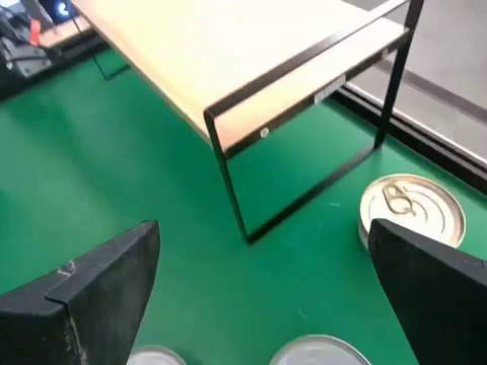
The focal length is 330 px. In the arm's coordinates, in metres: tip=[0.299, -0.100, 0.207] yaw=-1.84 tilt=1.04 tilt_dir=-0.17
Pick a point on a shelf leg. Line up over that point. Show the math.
Shelf leg: pixel (226, 177)
Going straight down, the gripper lands at: (297, 352)
Offset right in the image ≈ -0.038 m
Offset up in the image ≈ 0.104 m
Image right, in the arm's axes = (cos(yaw), sin(yaw)) = (cos(-1.84), sin(-1.84)) = (-0.266, -0.964)
Image up, in the arm's axes = (-sin(yaw), cos(yaw)) = (0.964, -0.266)
Move = offset right × image right + offset up × image up = -0.038 × (-0.266, -0.964) + 0.104 × (0.964, -0.266) = (0.110, 0.009) m
Goal = tip + move = (0.299, -0.100) + (0.110, 0.009) = (0.409, -0.091) m
Distance to move = √(0.110² + 0.009²) = 0.110 m
Lined up to begin with (within 0.02 m)? 0.110 ≥ 0.02, so no
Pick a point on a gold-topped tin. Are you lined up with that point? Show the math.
Gold-topped tin: pixel (413, 211)
Going straight down, the gripper lands at: (297, 352)
Offset right in the image ≈ 0.112 m
Offset up in the image ≈ 0.105 m
Image right, in the arm's axes = (cos(yaw), sin(yaw)) = (cos(-1.84), sin(-1.84)) = (-0.266, -0.964)
Image up, in the arm's axes = (-sin(yaw), cos(yaw)) = (0.964, -0.266)
Move = offset right × image right + offset up × image up = 0.112 × (-0.266, -0.964) + 0.105 × (0.964, -0.266) = (0.071, -0.136) m
Goal = tip + move = (0.299, -0.100) + (0.071, -0.136) = (0.370, -0.236) m
Distance to move = √(0.071² + (-0.136)²) = 0.153 m
Lined up (within 0.02 m)? 0.153 ≥ 0.02, so no
